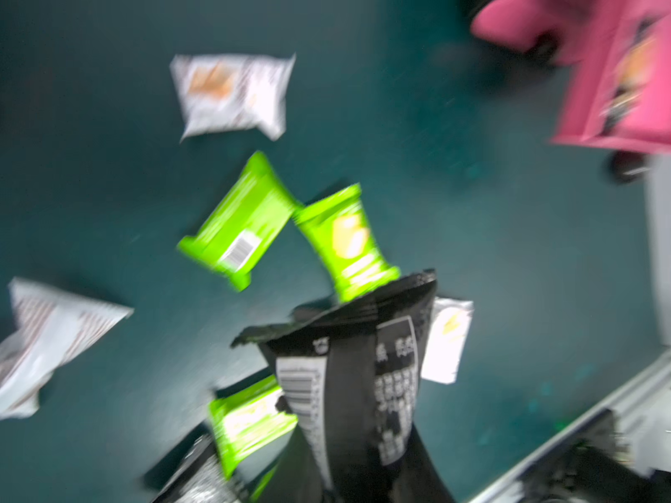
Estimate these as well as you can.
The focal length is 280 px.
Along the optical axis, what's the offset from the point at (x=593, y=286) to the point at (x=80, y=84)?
-18.7 centimeters.
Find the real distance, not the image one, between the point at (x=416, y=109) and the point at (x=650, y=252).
48.0 centimeters.
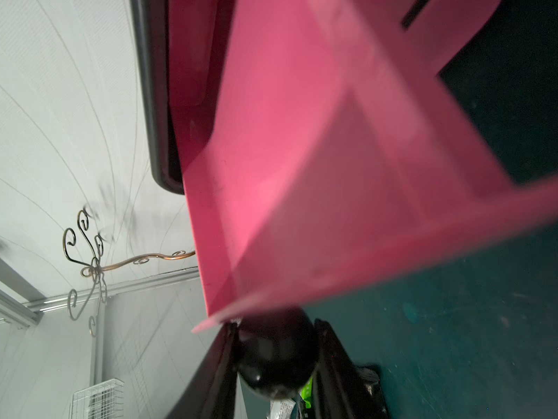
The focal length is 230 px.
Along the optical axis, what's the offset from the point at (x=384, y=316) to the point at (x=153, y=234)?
44.7 centimeters.
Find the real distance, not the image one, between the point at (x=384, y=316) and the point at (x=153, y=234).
64.8 centimeters.
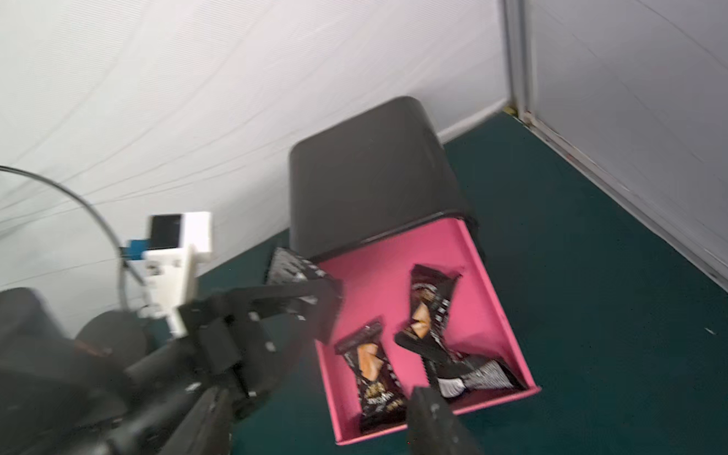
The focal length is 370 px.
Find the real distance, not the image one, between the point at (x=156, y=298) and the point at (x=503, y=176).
52.5 centimeters.
